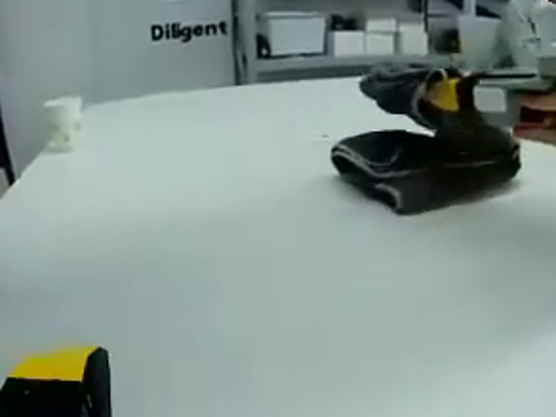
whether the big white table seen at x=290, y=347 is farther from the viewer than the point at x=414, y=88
No
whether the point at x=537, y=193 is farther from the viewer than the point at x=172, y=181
No
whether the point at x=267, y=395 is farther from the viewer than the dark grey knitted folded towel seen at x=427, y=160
No
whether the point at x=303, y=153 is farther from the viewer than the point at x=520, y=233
Yes
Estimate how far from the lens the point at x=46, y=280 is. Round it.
30 cm
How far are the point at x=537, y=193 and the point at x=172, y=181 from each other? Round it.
43 cm
